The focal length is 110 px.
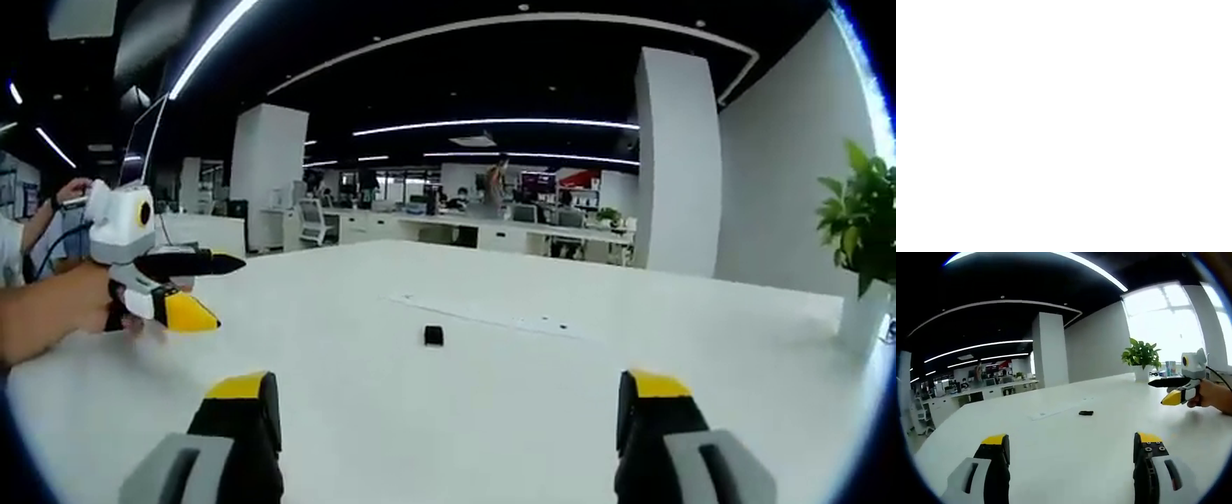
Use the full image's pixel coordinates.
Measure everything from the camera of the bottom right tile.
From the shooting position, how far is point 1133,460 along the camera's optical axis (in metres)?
0.07

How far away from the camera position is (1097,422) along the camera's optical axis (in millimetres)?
261

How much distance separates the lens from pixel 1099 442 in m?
0.18

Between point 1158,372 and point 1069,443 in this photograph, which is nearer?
point 1069,443

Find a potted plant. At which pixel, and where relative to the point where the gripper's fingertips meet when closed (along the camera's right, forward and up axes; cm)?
(1141, 356), offset (57.1, 59.3, 26.2)

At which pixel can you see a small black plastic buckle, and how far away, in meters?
(1086, 412), 0.314 meters

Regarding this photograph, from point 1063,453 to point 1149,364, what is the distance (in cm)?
91.3

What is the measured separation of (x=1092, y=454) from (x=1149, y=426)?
148mm

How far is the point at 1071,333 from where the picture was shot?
3410 mm

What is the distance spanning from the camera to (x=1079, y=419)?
0.947 feet

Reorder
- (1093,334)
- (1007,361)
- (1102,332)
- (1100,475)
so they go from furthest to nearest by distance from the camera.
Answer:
(1007,361)
(1093,334)
(1102,332)
(1100,475)

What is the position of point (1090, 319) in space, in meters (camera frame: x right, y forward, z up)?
(0.612, 2.699, 1.817)

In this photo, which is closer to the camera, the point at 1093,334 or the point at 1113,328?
the point at 1113,328

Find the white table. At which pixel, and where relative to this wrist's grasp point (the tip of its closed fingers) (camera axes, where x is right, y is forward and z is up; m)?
(1053, 446), offset (-0.026, 0.058, -0.065)

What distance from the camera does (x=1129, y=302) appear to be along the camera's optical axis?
1811mm

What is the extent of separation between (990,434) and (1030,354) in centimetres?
482.6

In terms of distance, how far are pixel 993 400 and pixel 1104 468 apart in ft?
2.33

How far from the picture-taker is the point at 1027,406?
436mm

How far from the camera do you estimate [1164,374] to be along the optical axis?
0.86m

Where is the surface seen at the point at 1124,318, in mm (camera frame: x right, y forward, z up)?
(1259, 1974, 1497)
